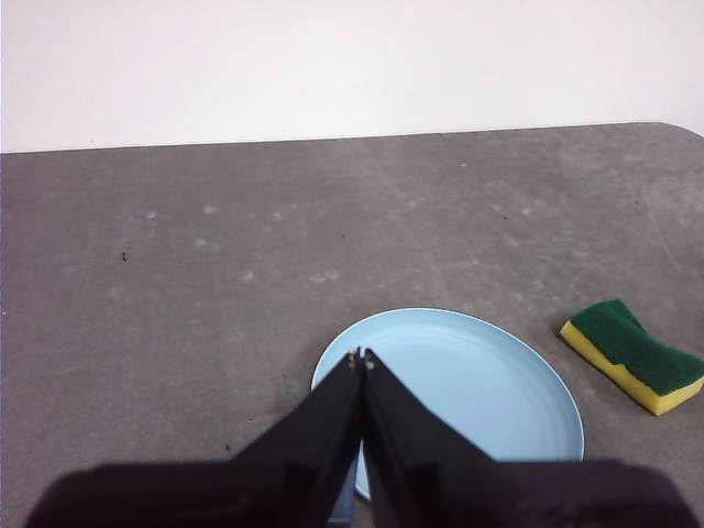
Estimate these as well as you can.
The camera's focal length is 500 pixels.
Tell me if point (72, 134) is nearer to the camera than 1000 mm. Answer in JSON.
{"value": true}
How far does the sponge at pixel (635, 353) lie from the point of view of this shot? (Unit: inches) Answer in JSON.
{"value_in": 17.1}
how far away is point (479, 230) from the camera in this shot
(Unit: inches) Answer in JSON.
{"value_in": 25.0}
